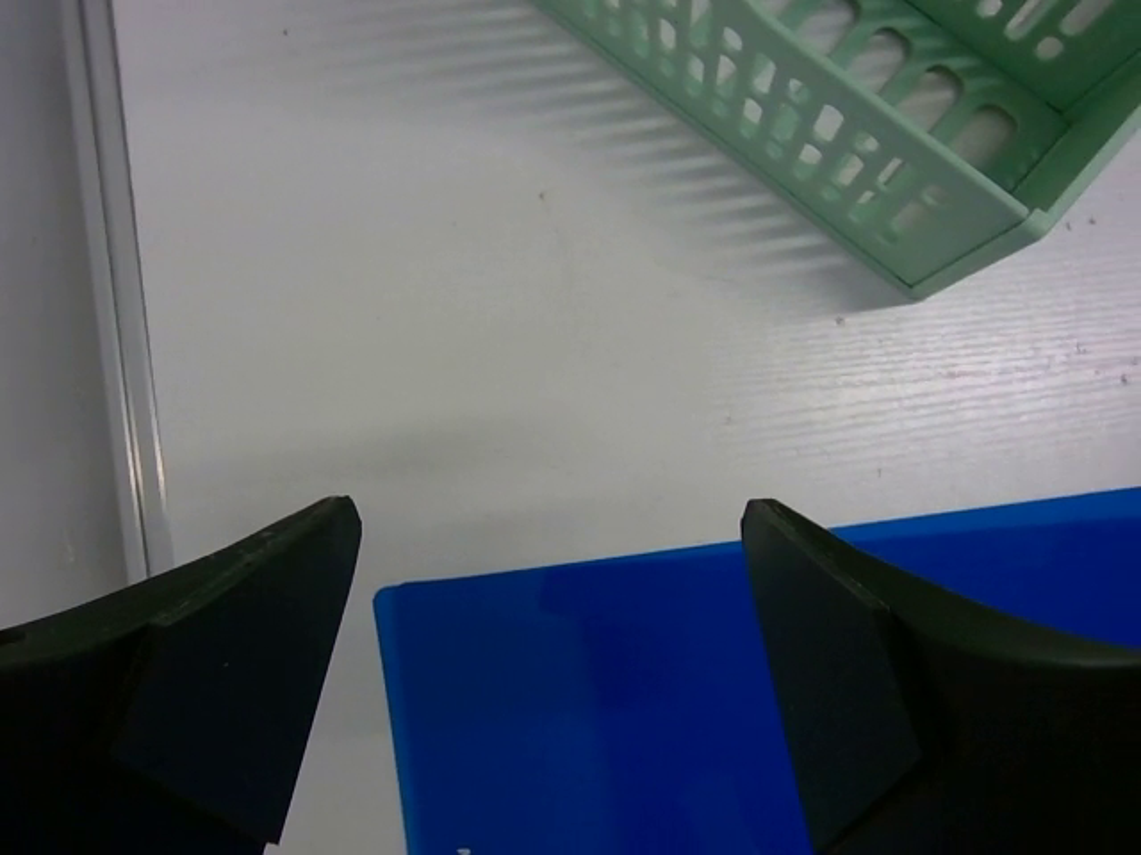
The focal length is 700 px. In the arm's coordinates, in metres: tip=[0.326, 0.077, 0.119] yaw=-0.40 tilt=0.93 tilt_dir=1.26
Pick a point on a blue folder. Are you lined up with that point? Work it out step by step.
Blue folder: at (583, 708)
Spot straight below the gripper: (601, 490)
Offset right in the image ≈ -0.007 m
Offset up in the image ≈ -0.082 m
Image right, in the arm's axes = (cos(yaw), sin(yaw)) = (cos(-0.40), sin(-0.40)) = (0.921, -0.389)
Image up, in the arm's axes = (-sin(yaw), cos(yaw)) = (0.389, 0.921)
Move = offset right × image right + offset up × image up = -0.007 × (0.921, -0.389) + (-0.082) × (0.389, 0.921) = (-0.038, -0.073) m
Target = tip + move = (0.326, 0.077) + (-0.038, -0.073) = (0.288, 0.004) m
Distance to move = √((-0.038)² + (-0.073)²) = 0.082 m
Lined up (within 0.02 m)? 0.082 ≥ 0.02, so no
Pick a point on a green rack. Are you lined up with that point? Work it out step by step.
Green rack: at (810, 89)
Spot straight below the gripper: (601, 490)
Offset right in the image ≈ 0.065 m
Offset up in the image ≈ 0.111 m
Image right, in the arm's axes = (cos(yaw), sin(yaw)) = (cos(-0.40), sin(-0.40)) = (0.921, -0.389)
Image up, in the arm's axes = (-sin(yaw), cos(yaw)) = (0.389, 0.921)
Move = offset right × image right + offset up × image up = 0.065 × (0.921, -0.389) + 0.111 × (0.389, 0.921) = (0.103, 0.077) m
Target = tip + move = (0.326, 0.077) + (0.103, 0.077) = (0.429, 0.154) m
Distance to move = √(0.103² + 0.077²) = 0.129 m
Lined up (within 0.02 m)? 0.129 ≥ 0.02, so no
